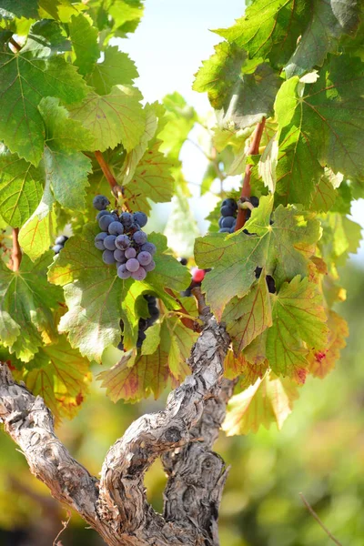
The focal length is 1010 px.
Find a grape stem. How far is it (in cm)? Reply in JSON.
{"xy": [248, 172], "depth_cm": 129.4}
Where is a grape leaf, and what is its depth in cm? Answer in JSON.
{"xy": [256, 252], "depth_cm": 116.9}
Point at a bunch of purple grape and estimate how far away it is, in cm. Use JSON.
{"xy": [124, 241], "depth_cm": 118.2}
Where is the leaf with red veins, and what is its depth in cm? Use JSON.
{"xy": [248, 315], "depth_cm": 116.4}
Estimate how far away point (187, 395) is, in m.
1.117
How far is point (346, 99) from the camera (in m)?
1.174
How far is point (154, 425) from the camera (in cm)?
108.3
